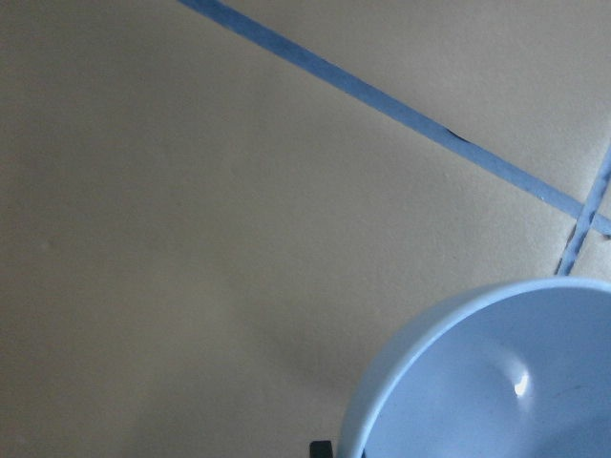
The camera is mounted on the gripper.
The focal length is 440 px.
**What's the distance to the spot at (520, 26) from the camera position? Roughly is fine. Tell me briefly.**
The spot at (520, 26) sits about 25cm away.

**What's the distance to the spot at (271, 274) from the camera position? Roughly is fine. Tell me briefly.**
The spot at (271, 274) sits about 22cm away.

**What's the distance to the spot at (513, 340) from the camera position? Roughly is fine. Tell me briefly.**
The spot at (513, 340) sits about 19cm away.

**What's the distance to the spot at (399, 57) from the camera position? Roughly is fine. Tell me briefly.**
The spot at (399, 57) sits about 23cm away.

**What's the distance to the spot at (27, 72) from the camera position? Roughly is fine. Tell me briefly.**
The spot at (27, 72) sits about 20cm away.

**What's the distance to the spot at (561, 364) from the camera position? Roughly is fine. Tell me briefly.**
The spot at (561, 364) sits about 19cm away.

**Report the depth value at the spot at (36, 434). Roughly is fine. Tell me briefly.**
I'd estimate 21cm.

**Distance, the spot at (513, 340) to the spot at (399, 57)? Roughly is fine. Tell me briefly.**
About 15cm apart.

